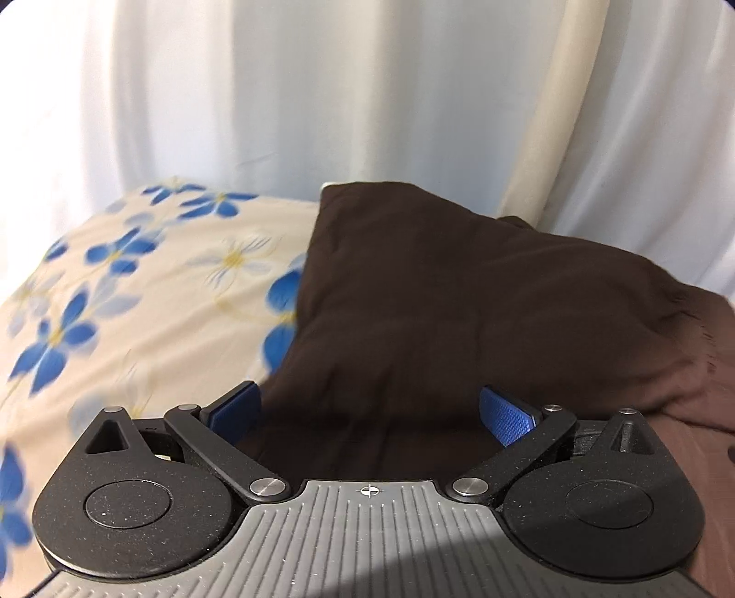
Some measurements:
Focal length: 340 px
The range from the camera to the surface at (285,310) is 0.25 meters.
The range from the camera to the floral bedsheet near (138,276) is 0.27 meters.
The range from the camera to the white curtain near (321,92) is 0.37 meters.
